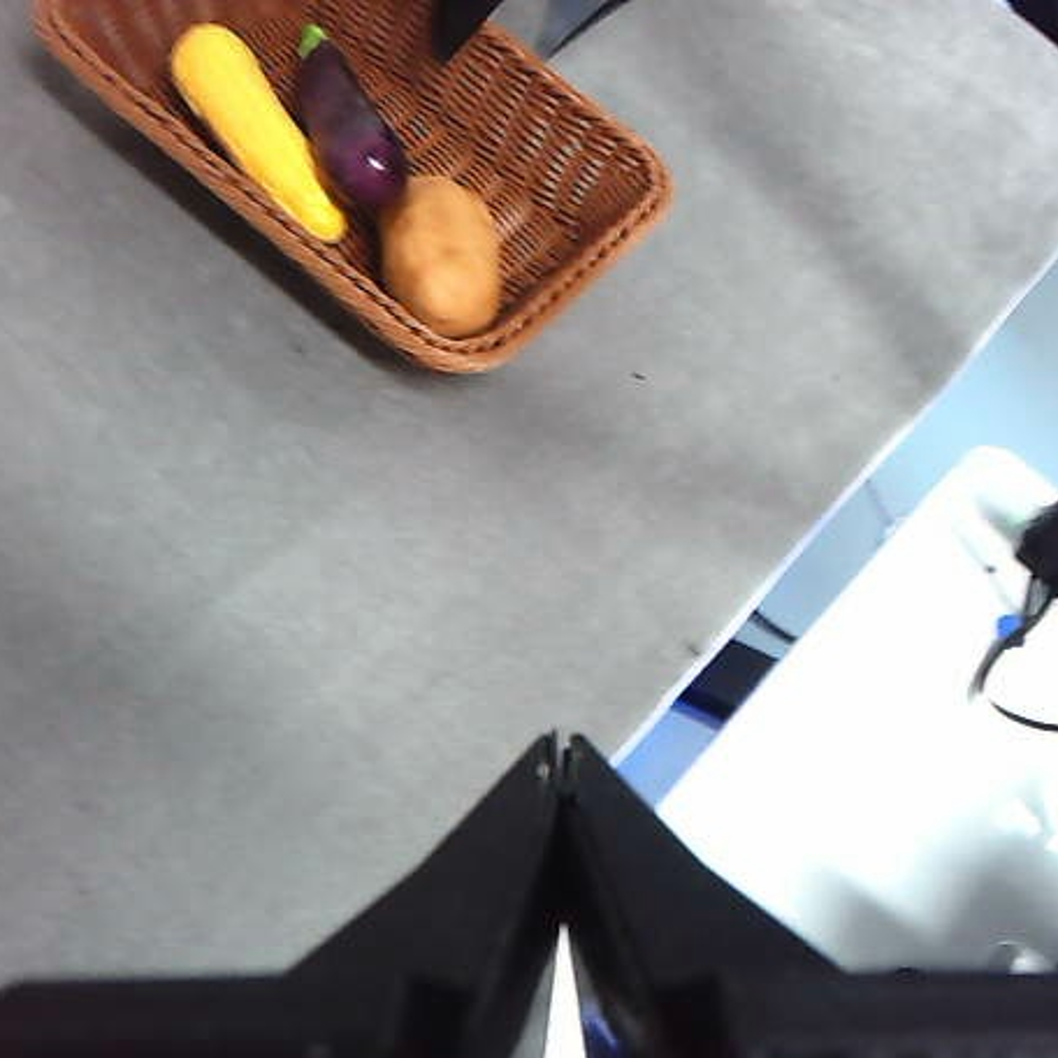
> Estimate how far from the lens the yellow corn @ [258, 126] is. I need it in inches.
21 inches
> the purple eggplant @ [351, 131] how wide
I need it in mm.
37 millimetres
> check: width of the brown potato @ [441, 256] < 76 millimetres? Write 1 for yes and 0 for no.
1
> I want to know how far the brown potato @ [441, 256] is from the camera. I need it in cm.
51 centimetres
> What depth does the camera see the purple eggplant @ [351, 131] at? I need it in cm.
52 centimetres
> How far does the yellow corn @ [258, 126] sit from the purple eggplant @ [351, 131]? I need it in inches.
2 inches
